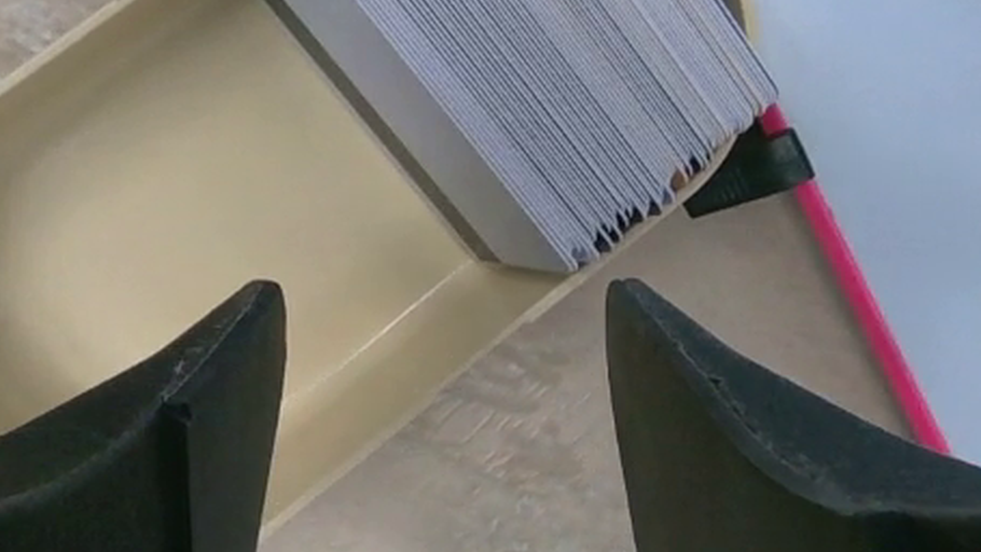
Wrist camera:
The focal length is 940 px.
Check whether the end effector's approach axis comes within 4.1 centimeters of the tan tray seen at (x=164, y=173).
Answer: nope
